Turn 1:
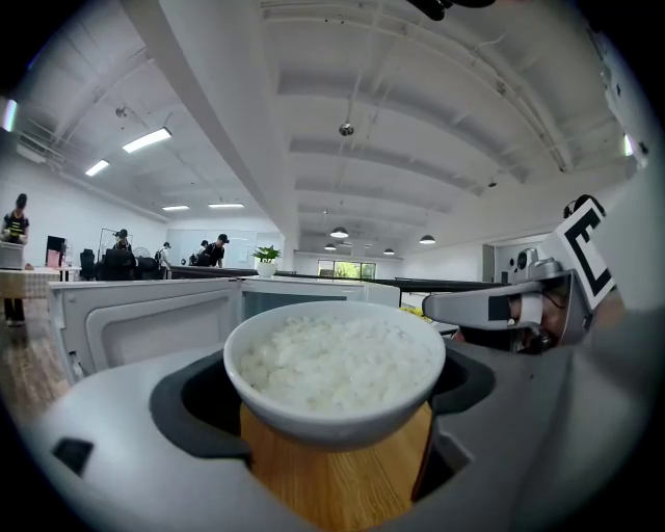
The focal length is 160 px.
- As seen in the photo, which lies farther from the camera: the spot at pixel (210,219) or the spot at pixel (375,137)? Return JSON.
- {"value": "spot at pixel (210,219)"}
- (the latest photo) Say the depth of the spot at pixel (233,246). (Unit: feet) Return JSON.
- {"value_ft": 13.8}
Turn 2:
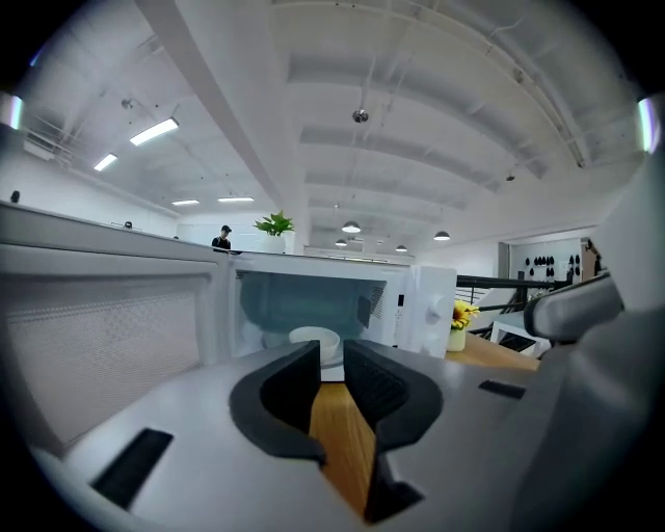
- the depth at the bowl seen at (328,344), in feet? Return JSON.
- {"value_ft": 1.0}
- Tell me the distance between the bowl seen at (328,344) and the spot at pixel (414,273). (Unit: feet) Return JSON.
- {"value_ft": 0.7}
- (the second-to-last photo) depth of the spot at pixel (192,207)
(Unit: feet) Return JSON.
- {"value_ft": 12.0}
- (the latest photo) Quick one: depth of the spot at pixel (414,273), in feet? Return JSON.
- {"value_ft": 0.9}
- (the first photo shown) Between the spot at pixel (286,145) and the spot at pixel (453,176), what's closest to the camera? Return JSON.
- {"value": "spot at pixel (286,145)"}
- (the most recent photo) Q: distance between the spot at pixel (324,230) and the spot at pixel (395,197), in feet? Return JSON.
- {"value_ft": 9.7}
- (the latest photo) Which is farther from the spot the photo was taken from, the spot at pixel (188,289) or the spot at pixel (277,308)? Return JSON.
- {"value": "spot at pixel (277,308)"}
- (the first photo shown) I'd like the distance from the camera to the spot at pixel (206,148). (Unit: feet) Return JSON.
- {"value_ft": 6.7}
